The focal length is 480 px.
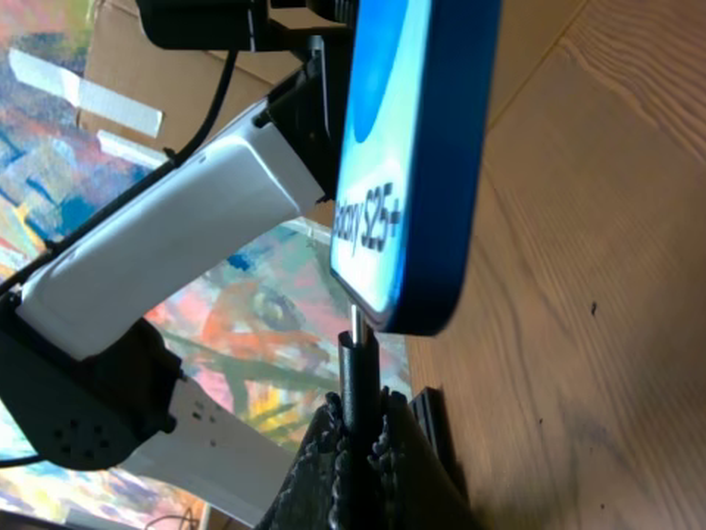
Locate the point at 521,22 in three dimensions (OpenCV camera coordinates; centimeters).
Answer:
(25.1, -36.1, 70.9)

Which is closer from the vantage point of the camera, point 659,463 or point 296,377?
point 659,463

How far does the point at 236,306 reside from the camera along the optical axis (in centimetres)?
108.6

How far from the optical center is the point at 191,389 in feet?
1.18

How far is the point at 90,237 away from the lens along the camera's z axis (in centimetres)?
26.6

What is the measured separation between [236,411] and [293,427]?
165 millimetres

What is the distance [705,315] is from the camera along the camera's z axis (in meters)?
0.36

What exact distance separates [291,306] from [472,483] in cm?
64.2

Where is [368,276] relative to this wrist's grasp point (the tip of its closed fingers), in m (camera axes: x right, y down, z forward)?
(0.003, -0.033, -0.030)

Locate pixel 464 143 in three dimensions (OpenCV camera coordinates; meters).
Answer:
(0.012, -0.013, 0.050)

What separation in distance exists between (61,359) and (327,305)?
809mm

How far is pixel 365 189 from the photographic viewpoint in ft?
0.24

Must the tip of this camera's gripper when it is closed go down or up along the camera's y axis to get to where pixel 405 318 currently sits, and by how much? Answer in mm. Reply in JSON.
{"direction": "up", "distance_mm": 29}

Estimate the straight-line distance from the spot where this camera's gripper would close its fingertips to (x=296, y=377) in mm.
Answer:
1163

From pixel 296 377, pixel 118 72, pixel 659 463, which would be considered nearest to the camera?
pixel 659 463

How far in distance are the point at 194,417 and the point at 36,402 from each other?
0.340ft

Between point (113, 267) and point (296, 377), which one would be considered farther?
point (296, 377)

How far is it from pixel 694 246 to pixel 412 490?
0.43 m

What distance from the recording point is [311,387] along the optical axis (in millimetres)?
1245

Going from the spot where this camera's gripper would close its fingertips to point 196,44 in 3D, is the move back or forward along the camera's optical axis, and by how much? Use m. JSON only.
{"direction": "forward", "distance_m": 0.130}

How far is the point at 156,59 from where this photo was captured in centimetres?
73.4

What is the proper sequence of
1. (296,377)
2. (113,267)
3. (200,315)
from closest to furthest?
1. (113,267)
2. (200,315)
3. (296,377)

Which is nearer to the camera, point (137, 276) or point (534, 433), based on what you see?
point (137, 276)

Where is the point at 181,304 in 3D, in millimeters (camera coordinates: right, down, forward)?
(-391, 89, 1083)

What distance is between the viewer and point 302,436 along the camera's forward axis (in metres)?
1.34

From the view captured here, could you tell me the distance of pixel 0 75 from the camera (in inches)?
29.67

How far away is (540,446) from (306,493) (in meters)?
0.46
